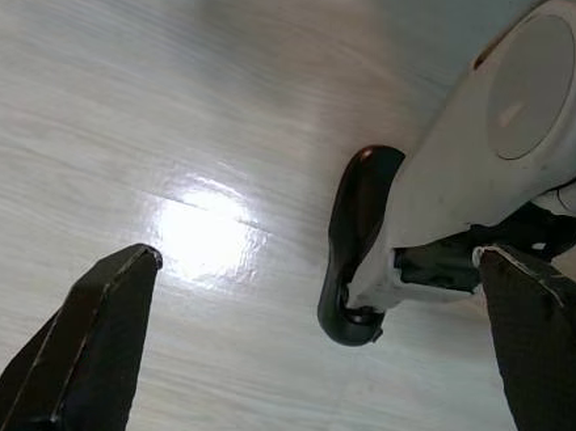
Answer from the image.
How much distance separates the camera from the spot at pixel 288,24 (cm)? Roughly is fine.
45 cm.
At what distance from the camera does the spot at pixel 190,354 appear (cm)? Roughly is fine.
53 cm.
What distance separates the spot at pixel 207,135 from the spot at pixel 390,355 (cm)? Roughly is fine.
30 cm.
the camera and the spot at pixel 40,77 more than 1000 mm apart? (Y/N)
N.
